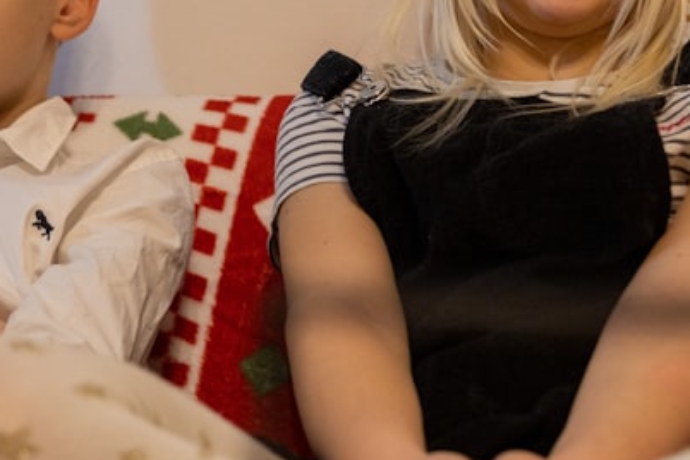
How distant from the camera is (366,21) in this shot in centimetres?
135

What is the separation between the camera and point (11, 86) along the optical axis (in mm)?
1219

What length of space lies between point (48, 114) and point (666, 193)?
461mm

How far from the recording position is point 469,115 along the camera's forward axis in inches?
41.4

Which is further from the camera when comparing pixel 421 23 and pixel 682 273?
pixel 421 23

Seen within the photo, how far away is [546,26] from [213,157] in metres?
0.28

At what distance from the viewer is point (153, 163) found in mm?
1200

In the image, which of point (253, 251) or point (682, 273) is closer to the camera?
point (682, 273)

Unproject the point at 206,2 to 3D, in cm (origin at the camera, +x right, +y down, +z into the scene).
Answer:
(-11, -18, 140)

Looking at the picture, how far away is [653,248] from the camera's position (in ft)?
3.23

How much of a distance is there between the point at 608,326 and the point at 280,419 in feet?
0.91

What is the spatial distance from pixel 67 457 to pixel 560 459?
0.23 m

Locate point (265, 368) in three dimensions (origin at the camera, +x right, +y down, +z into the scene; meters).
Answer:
(-0.05, 0.09, 1.15)

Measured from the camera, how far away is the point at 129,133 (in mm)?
1263

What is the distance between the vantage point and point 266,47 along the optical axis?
1.38 meters

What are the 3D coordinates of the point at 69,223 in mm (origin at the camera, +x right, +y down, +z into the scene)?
(-183, -4, 1153)

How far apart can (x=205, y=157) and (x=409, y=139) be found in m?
0.23

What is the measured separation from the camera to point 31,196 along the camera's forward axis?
115 centimetres

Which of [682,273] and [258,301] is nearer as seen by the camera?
[682,273]

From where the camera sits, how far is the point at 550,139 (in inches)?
39.3

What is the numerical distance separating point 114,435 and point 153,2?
2.41ft
